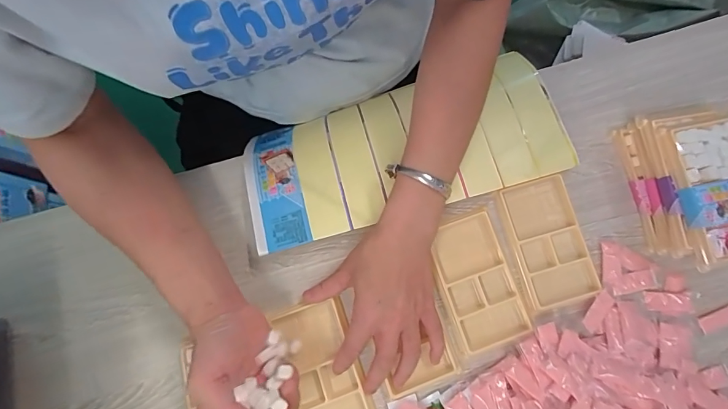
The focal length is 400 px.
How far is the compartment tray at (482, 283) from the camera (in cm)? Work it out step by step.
Edges: (452, 220), (499, 345)
Physical span ≈ 13.3 cm
Apparent span = sqrt((499 - 452)^2 + (345 - 220)^2) = 134 px
Depth = focal length * physical span / apparent span = 400 * 13.3 / 134 = 39.7 cm
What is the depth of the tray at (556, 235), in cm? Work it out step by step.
Edges: (529, 181), (569, 304)
Physical span ≈ 13.1 cm
Apparent span = sqrt((569 - 529)^2 + (304 - 181)^2) = 129 px
Depth = focal length * physical span / apparent span = 400 * 13.1 / 129 = 40.6 cm
